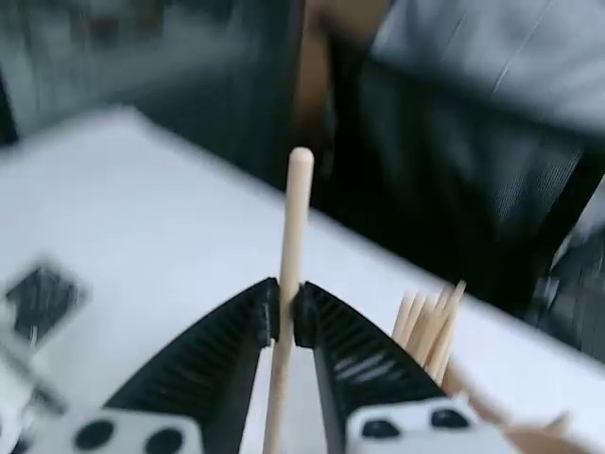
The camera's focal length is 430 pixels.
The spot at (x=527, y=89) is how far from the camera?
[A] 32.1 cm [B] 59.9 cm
[B]

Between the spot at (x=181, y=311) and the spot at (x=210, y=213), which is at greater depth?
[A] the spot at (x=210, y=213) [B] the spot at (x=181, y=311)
[A]

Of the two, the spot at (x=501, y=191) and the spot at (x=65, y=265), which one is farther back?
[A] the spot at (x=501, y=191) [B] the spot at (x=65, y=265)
[A]

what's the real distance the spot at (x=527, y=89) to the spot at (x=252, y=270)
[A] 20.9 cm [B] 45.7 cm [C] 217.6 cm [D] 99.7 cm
[B]

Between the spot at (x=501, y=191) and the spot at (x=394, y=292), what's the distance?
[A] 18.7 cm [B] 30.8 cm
[B]

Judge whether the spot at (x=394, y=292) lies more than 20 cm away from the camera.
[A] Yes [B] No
[A]

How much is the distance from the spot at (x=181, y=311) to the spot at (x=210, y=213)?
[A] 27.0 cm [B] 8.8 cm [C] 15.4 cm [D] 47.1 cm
[C]

